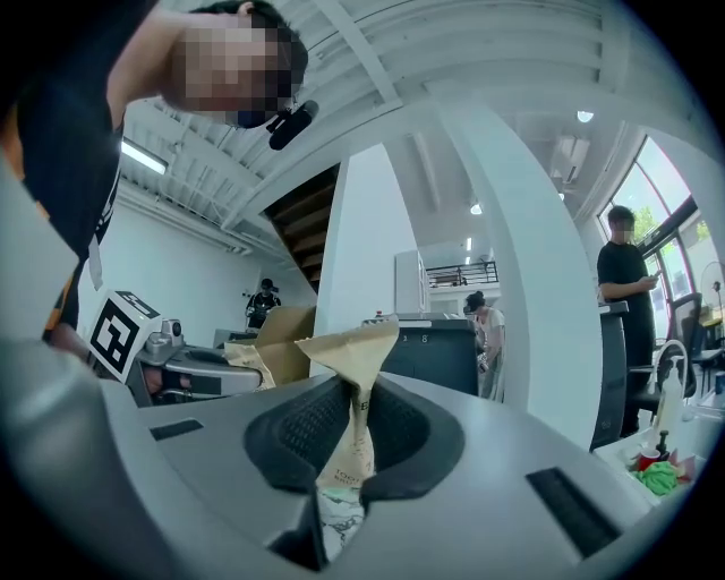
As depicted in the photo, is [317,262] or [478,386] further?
[317,262]

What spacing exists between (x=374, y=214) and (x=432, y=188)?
339.1 cm

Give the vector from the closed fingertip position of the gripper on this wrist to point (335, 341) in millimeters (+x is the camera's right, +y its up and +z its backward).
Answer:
(-9, 20, 7)

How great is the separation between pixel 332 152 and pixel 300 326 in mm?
1343

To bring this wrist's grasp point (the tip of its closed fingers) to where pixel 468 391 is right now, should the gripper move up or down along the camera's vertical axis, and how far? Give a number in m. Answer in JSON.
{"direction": "down", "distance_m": 0.352}

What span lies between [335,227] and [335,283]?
0.363 m

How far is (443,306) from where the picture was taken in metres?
4.481

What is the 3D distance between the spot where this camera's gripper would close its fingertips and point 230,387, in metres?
0.147

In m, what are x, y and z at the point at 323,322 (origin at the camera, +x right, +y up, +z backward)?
(-0.197, -0.178, -0.856)

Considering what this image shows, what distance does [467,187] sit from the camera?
354.3 cm

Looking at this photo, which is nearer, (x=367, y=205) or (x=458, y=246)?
(x=367, y=205)

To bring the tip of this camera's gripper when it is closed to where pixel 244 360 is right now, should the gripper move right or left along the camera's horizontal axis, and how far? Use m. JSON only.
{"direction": "left", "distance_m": 0.133}

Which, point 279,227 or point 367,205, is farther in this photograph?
point 279,227

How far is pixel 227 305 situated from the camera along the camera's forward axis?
255.5 cm

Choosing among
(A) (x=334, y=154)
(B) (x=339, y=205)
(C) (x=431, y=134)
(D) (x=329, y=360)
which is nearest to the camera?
(D) (x=329, y=360)

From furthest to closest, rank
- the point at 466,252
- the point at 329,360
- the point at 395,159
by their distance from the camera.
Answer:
the point at 466,252 → the point at 395,159 → the point at 329,360

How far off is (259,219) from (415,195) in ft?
12.423

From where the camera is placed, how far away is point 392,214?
6.435 feet

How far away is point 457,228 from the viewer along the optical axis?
4.451 metres

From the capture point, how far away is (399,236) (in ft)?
6.926

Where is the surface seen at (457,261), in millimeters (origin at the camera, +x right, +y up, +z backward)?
(2957, 827, -4883)

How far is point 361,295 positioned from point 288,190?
4.508 feet

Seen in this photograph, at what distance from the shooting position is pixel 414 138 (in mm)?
2647

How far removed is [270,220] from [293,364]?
195.1cm

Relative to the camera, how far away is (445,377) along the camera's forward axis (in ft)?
1.894

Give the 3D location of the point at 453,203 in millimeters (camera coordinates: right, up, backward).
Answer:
(2532, 2330, -4111)

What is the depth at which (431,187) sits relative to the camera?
3764 mm
